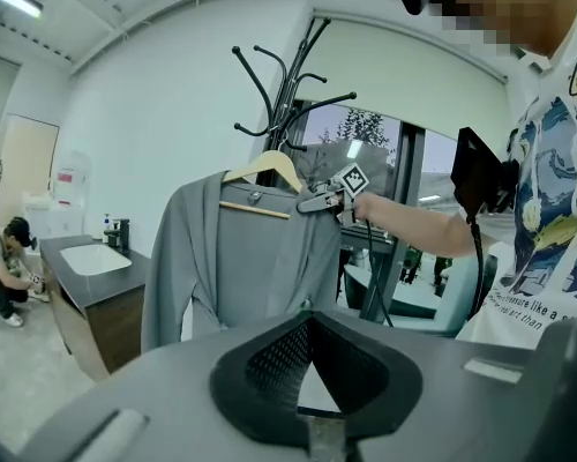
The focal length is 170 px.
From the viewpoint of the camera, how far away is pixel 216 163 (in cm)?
74.9

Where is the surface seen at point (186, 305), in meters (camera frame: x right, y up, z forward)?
(-0.254, -0.181, 0.388)

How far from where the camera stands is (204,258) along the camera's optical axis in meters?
0.388

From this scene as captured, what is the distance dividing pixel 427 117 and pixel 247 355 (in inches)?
45.40

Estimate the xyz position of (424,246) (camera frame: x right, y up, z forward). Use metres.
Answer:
(0.372, -0.045, 0.396)

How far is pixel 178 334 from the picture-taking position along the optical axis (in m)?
0.401

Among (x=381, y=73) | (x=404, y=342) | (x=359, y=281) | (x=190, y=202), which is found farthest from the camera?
(x=359, y=281)

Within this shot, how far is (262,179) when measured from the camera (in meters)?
0.471

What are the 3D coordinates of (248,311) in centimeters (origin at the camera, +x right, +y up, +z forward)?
(-11.0, -21.4, 44.5)

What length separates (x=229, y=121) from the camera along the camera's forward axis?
2.345 feet

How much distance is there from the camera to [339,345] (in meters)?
0.075

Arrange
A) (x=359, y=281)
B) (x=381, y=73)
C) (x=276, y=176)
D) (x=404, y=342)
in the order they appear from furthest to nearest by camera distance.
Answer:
(x=359, y=281), (x=381, y=73), (x=276, y=176), (x=404, y=342)

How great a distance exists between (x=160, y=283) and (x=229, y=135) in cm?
65.3

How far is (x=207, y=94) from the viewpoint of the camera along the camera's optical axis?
718 millimetres

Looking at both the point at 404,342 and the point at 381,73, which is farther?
the point at 381,73

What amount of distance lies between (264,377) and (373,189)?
0.972 metres

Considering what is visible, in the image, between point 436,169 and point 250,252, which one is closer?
point 250,252

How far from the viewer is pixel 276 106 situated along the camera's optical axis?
45.3cm

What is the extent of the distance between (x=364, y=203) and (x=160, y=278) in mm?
549

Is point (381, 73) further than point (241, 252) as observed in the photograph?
Yes

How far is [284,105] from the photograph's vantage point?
441 mm

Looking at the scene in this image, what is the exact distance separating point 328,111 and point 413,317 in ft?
5.649

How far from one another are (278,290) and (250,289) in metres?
0.071
